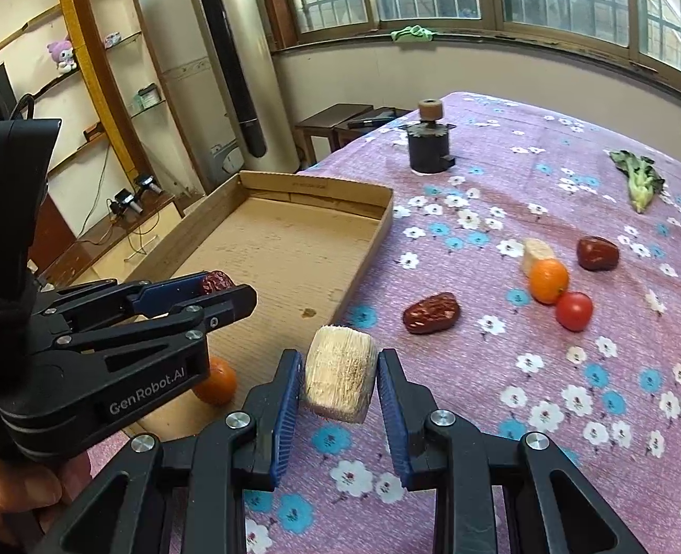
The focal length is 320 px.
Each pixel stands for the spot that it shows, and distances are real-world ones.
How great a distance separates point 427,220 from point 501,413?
214 mm

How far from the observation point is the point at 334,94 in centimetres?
167.6

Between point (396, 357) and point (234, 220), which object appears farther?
point (234, 220)

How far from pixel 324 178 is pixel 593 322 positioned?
0.986ft

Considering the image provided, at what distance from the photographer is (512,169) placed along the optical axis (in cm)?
37.5

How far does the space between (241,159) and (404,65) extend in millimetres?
1381

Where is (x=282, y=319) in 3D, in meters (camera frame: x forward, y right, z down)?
(0.261, -0.047, 0.035)

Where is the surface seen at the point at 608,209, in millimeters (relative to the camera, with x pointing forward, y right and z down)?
(288, 330, -83)

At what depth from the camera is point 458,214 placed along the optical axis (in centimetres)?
32.2

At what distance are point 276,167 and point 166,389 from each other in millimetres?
2070

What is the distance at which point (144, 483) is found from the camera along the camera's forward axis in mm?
49

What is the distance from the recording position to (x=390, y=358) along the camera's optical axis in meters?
0.11

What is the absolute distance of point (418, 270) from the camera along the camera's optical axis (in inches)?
11.08

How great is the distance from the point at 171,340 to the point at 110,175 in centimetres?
209.9

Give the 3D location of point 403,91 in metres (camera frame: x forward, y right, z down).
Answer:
(1.381, 0.313, -0.914)

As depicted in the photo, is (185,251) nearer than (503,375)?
No

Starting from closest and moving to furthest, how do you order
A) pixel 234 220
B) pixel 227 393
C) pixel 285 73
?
pixel 227 393, pixel 234 220, pixel 285 73

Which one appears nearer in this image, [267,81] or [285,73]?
[267,81]

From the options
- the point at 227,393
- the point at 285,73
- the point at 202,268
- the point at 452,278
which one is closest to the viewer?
the point at 227,393

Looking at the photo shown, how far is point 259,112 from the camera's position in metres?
1.71

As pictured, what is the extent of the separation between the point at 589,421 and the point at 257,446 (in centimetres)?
21.4

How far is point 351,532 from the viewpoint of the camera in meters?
0.14

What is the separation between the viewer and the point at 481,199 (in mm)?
337
